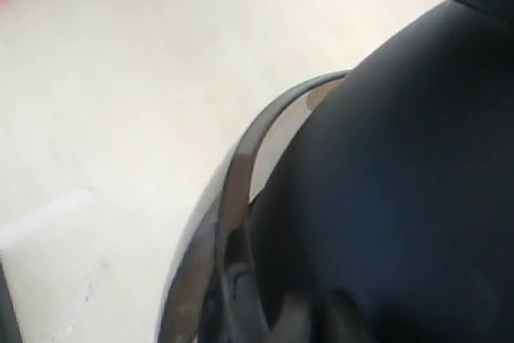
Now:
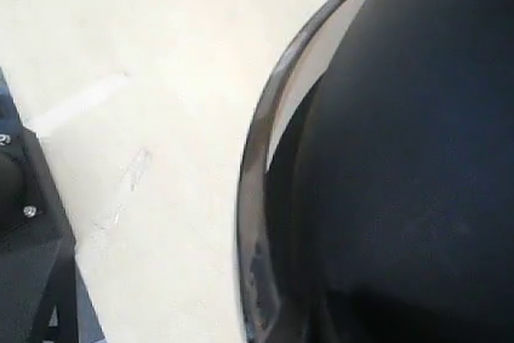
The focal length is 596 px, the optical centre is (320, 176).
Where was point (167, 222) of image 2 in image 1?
[120, 333]
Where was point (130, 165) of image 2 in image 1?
[87, 276]
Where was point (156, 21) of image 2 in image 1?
[125, 142]
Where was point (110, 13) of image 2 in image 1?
[81, 134]
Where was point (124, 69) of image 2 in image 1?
[89, 185]
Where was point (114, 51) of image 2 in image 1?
[82, 168]
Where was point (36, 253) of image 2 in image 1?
out of view
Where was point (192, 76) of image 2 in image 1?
[154, 193]
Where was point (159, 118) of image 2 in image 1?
[120, 231]
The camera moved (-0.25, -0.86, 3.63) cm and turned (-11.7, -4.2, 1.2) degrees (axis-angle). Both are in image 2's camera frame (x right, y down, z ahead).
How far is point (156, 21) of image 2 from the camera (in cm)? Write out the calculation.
Match in image 1: (125, 142)
Lens distortion: small
Without the rotation = (125, 142) rotated by (11.7, 4.2, -1.2) degrees = (165, 23)
Shift in x = 165 - 156 = 9 px, too small to triangulate
Estimated depth ~ 52.1 cm
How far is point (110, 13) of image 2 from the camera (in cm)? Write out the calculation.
Match in image 1: (81, 134)
Lens distortion: small
Without the rotation = (81, 134) rotated by (11.7, 4.2, -1.2) degrees = (121, 16)
Shift in x = 121 - 110 = 11 px
Pixels from centre = 121 - 320 = -199 px
Depth = (focal length * move right - pixels from centre * move ahead) / shift = (596 * (-0.25) - (-199) * 3.63) / 11 = (-149 - (-722.37)) / 11 = 573.37 / 11 = 52.1 cm
